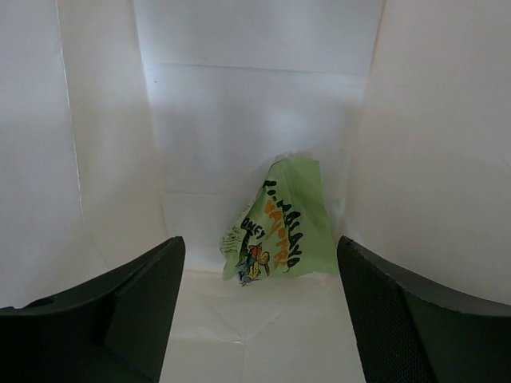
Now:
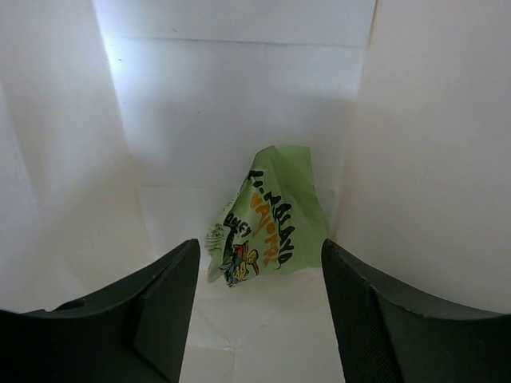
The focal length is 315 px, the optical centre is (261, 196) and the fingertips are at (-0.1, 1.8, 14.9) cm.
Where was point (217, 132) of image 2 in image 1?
[236, 145]
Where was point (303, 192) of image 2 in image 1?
[311, 201]
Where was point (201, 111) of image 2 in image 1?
[223, 127]
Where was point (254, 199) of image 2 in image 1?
[268, 206]
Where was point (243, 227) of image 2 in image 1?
[257, 230]
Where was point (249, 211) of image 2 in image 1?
[263, 216]
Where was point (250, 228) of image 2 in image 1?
[264, 231]
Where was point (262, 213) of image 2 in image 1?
[275, 219]
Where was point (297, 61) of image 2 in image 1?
[307, 86]
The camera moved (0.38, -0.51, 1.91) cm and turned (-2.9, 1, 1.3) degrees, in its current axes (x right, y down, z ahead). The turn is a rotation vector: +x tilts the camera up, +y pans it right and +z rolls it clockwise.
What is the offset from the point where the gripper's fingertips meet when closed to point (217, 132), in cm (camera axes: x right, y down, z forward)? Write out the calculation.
In image 1: (236, 145)
Lens distortion: small
With the camera's turn undone = (236, 145) rotated by (2.9, -1, -1.3) degrees = (229, 129)
Shift in x = 229 - 217 = 12 px
Pixels from centre = 229 - 261 = -32 px
Depth = (focal length · move right - pixels from centre · move ahead) / shift = (315 · 0.38 - (-32) · 1.91) / 12 = (119.7 - (-61.12)) / 12 = 180.82 / 12 = 15.1 cm
Right of the camera = (x - centre x) · depth / focal length = (217 - 261) · 15.1 / 315 = -2.1 cm
Down from the camera = (y - centre y) · depth / focal length = (132 - 196) · 15.1 / 315 = -3.1 cm
Offset = (right, down, depth) - fingertips = (-2.1, -3.1, 15.1) - (-0.1, 1.8, 14.9) = (-2.0, -4.9, 0.2) cm
If I closed now, would that point be between the fingertips? no
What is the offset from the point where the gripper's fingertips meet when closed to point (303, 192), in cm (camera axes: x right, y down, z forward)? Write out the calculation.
In image 1: (311, 201)
Lens distortion: small
With the camera's turn undone = (311, 201) rotated by (2.9, -1, -1.3) degrees = (305, 184)
Shift in y = 184 - 192 = -8 px, too small to triangulate
Depth ≈ 16.9 cm
Right of the camera = (x - centre x) · depth / focal length = (303 - 261) · 16.9 / 315 = 2.3 cm
Down from the camera = (y - centre y) · depth / focal length = (192 - 196) · 16.9 / 315 = -0.2 cm
Offset = (right, down, depth) - fingertips = (2.3, -0.2, 16.9) - (-0.1, 1.8, 14.9) = (2.4, -2.0, 2.0) cm
If I closed now, would that point be between the fingertips? no
